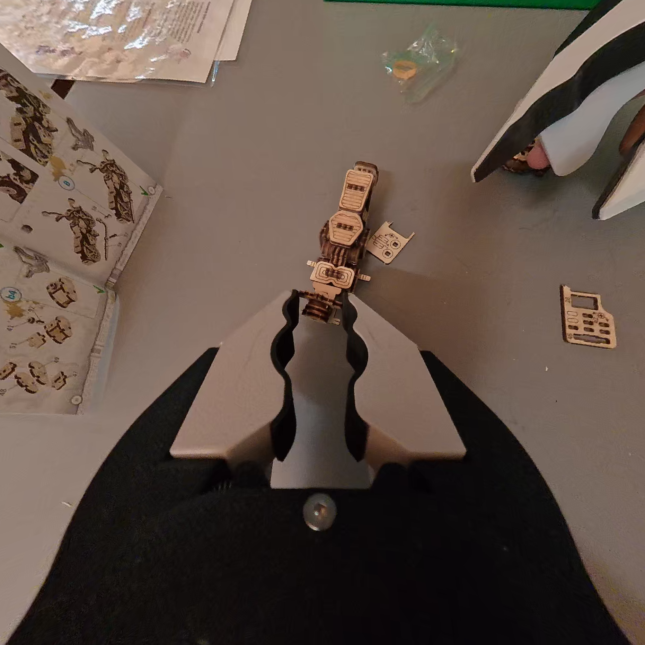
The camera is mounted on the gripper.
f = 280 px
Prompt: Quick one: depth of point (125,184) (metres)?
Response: ~0.198 m

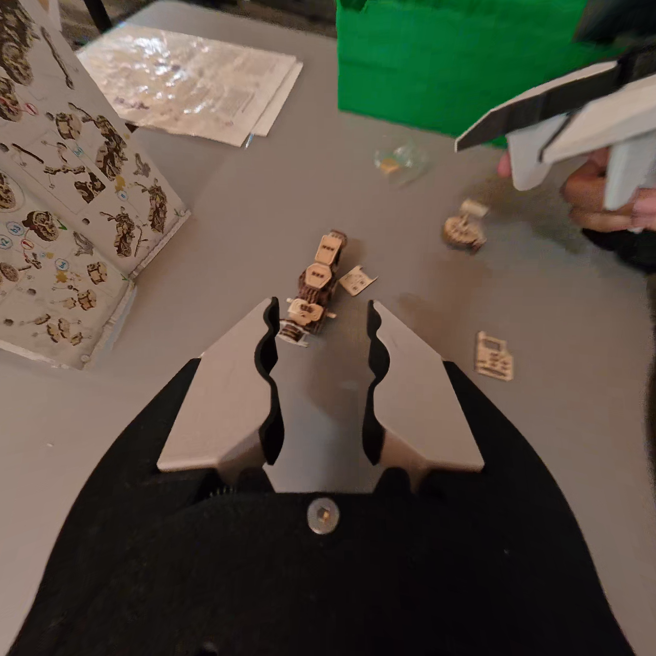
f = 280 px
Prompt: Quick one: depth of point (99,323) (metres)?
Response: ~0.208 m

